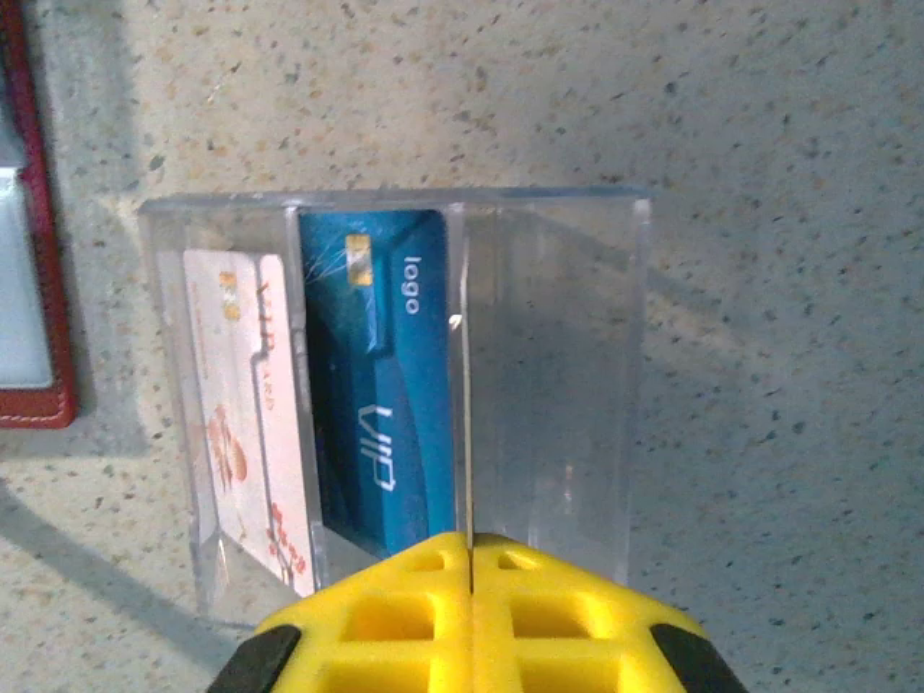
end effector lateral offset to the small red folding card holder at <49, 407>	Left: 12 cm
the thin credit card at <373, 263> alignment move from the gripper's centerline	Left: 2 cm and up: 4 cm
the small red folding card holder forward distance from tips along the tool axis	7 cm
remaining stroke from the gripper tips to the thin credit card at <373, 263>	4 cm
